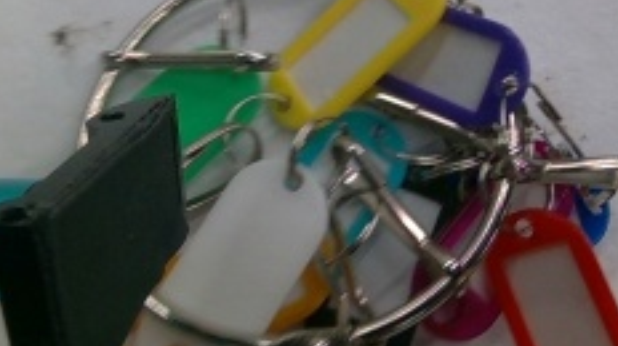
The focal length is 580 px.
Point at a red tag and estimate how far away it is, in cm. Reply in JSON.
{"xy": [566, 318], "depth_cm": 11.1}
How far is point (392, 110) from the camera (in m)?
0.121
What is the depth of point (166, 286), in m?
0.104
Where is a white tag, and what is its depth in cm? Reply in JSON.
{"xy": [259, 256], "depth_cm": 10.6}
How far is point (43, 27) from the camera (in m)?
0.127
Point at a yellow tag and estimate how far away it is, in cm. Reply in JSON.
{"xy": [360, 38], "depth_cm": 12.3}
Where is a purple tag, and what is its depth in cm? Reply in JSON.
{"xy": [467, 62], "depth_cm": 11.7}
